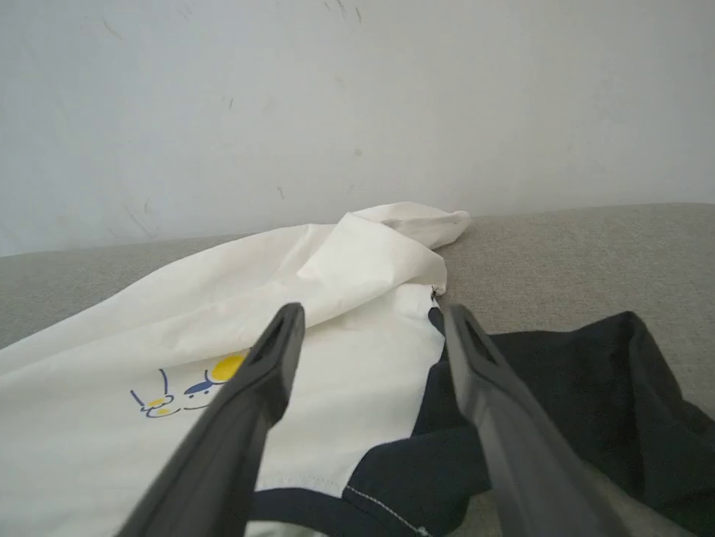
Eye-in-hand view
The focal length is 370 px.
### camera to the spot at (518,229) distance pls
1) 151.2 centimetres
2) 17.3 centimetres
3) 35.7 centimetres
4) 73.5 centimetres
3)

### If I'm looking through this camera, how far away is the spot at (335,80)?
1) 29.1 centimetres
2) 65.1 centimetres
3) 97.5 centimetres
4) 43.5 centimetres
4)

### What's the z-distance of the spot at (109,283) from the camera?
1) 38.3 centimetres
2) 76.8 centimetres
1)

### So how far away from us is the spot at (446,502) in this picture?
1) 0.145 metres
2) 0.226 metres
1)

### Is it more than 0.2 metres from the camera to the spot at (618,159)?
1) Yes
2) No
1)

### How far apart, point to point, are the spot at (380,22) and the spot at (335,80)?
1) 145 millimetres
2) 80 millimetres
2)

